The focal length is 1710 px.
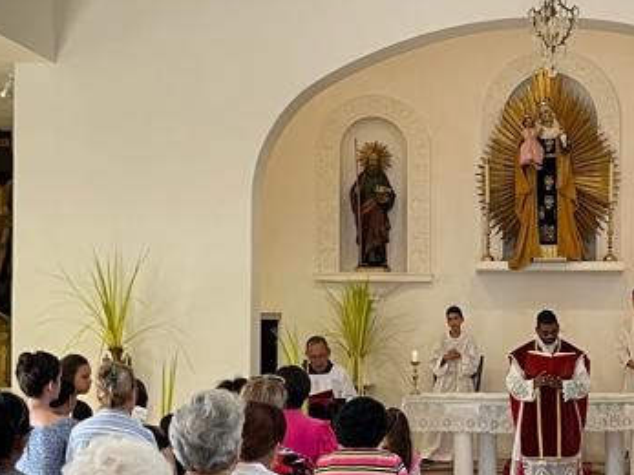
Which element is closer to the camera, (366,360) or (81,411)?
(81,411)

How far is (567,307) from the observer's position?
16360 mm

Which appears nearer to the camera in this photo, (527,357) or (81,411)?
(81,411)

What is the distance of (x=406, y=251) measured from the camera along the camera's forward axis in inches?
646

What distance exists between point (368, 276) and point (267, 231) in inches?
43.9

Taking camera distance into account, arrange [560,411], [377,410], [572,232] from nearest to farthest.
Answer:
[377,410] < [560,411] < [572,232]

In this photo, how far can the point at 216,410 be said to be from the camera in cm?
429

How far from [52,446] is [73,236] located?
254 inches

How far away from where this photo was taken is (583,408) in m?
12.9

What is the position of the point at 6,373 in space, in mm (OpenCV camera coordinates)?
(-2799, 1249, 16063)

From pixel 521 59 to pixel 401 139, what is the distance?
1.41 meters

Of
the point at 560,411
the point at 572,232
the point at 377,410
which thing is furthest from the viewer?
the point at 572,232

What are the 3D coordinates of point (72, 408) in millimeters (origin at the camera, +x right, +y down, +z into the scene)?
(-1105, 782, 7990)

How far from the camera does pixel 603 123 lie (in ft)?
52.9

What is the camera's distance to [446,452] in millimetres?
15886

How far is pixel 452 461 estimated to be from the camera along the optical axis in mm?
15230

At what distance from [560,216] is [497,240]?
0.64m

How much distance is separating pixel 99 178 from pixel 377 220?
3855 mm

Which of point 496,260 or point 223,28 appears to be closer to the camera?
point 223,28

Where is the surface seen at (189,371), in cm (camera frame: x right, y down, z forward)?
(-95, 101, 1302)

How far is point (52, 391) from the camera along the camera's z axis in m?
7.19

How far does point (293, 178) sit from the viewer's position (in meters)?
16.8

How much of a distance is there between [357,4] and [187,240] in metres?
2.17
